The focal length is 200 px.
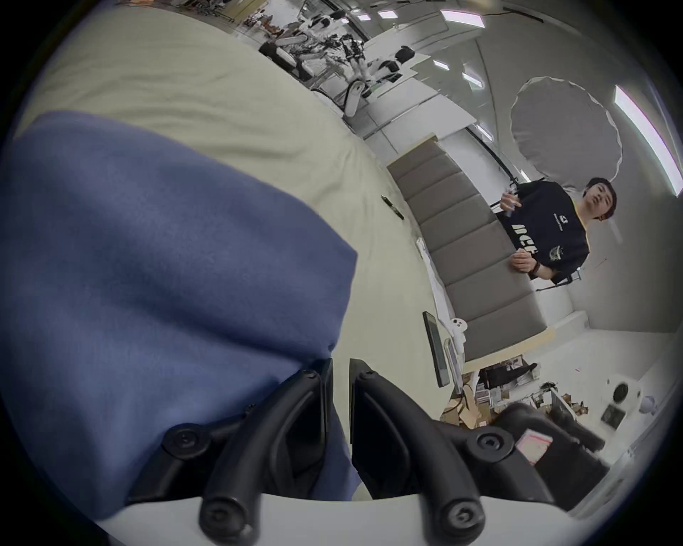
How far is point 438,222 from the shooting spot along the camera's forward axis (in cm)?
82.5

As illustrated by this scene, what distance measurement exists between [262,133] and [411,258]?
0.436 metres

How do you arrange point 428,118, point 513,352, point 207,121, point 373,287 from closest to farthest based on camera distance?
point 207,121 < point 373,287 < point 513,352 < point 428,118

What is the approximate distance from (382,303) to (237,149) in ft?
0.801

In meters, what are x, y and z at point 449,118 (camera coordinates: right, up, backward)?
(1.468, 2.126, -1.965)

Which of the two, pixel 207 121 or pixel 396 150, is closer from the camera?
pixel 207 121

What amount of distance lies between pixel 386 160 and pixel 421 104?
4.187ft

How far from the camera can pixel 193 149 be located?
0.345 ft

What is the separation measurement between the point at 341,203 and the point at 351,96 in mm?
2478

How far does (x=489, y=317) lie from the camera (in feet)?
2.033

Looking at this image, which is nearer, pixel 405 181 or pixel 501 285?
pixel 501 285

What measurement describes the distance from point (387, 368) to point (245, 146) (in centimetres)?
27.8

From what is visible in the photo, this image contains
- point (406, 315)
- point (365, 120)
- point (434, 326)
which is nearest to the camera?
point (406, 315)

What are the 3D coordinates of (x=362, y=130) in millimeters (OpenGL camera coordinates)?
(360, 2554, -2989)

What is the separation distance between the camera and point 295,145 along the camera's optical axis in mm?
248

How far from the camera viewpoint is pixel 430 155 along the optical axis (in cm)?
90.5

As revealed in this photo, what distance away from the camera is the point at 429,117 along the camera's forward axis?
7.142 feet

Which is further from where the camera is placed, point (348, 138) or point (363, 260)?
point (348, 138)

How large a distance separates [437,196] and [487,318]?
0.591 meters

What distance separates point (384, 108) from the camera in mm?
2762

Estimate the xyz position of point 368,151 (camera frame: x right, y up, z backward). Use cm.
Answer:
(12.4, 58.6, -84.7)

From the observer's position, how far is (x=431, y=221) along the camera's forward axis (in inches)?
33.32

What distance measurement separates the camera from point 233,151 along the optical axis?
0.143 meters
